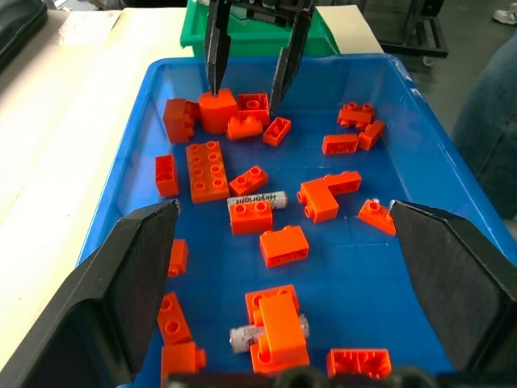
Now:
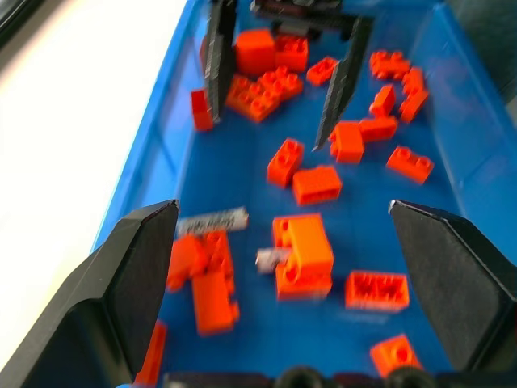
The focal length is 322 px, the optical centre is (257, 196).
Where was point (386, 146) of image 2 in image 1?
[354, 198]
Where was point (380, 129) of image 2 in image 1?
[346, 183]
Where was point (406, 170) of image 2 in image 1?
[377, 222]
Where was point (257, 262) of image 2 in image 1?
[231, 341]
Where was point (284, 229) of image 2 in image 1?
[256, 306]
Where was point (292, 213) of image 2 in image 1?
[263, 284]
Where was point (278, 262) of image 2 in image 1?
[252, 342]
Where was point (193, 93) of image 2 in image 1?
[158, 158]
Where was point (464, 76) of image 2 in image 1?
[421, 128]
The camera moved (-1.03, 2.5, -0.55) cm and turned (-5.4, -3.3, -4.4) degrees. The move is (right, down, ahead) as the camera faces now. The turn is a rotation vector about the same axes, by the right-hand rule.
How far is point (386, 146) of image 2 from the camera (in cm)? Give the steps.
Same point in image 1: (354, 198)
Lens distortion: small
Without the rotation = (354, 198) rotated by (5.4, 3.3, 4.4) degrees = (376, 176)
Parallax in y = 176 - 146 = 30 px
Pixels from centre = 176 - 196 = -20 px
Depth = (focal length * move down - pixels from centre * move ahead) / parallax = (322 * 2.5 - (-20) * (-0.55)) / 30 = (805 - 11) / 30 = 794 / 30 = 26.5 cm
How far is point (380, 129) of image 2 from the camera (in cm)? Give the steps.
Same point in image 1: (346, 183)
Lens distortion: small
Without the rotation = (346, 183) rotated by (5.4, 3.3, 4.4) degrees = (369, 160)
Parallax in y = 160 - 129 = 31 px
Pixels from centre = 160 - 196 = -36 px
Depth = (focal length * move down - pixels from centre * move ahead) / parallax = (322 * 2.5 - (-36) * (-0.55)) / 31 = (805 - 19.8) / 31 = 785.2 / 31 = 25.3 cm
